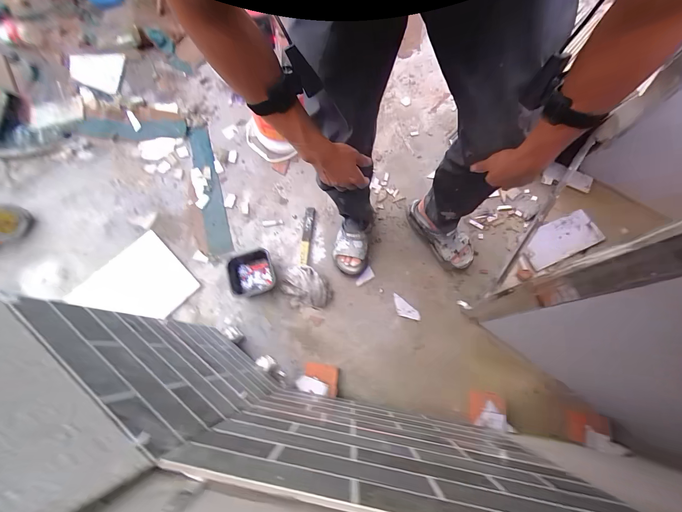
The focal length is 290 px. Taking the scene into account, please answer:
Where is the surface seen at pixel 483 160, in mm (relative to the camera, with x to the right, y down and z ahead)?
(283, -189, 583)

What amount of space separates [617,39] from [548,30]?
0.13 m

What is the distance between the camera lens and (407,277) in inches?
41.92

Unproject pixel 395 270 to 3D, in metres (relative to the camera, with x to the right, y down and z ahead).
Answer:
(0.201, 0.053, 1.072)

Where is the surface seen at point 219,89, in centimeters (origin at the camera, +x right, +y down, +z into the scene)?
(-53.9, -74.0, 130.3)

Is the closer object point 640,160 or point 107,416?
point 107,416

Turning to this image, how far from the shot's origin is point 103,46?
135.6 centimetres

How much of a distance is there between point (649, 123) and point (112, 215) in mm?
1912

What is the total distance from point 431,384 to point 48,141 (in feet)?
5.58

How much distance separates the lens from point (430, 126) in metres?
1.29

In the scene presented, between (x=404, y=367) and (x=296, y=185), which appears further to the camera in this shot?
(x=296, y=185)

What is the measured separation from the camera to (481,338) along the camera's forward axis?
1038 millimetres

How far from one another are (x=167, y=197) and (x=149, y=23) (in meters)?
0.89

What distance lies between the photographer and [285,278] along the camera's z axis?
106.4 cm

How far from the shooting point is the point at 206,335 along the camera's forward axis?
0.82 metres

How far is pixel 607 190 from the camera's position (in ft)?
3.95

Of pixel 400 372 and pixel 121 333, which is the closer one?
pixel 121 333

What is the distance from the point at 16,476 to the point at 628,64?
67.0cm

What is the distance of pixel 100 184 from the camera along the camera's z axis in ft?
3.74

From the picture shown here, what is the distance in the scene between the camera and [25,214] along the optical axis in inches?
41.86

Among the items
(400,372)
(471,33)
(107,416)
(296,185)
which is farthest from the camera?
(296,185)

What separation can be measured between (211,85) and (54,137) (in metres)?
0.65

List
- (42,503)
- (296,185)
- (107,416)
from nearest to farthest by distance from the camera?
(42,503), (107,416), (296,185)
